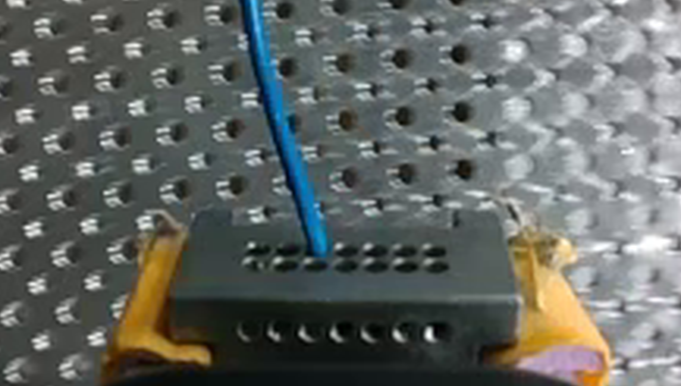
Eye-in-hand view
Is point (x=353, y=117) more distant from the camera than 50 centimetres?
No
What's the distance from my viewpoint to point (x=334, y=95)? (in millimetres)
It's roughly 329 millimetres from the lens.
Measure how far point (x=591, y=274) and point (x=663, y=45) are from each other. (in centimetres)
I'd say 8.2 centimetres.
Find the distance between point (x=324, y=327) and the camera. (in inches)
I'd say 4.4 inches.
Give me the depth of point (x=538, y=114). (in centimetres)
Roughly 32.6 centimetres.
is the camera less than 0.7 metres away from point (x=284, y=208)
Yes
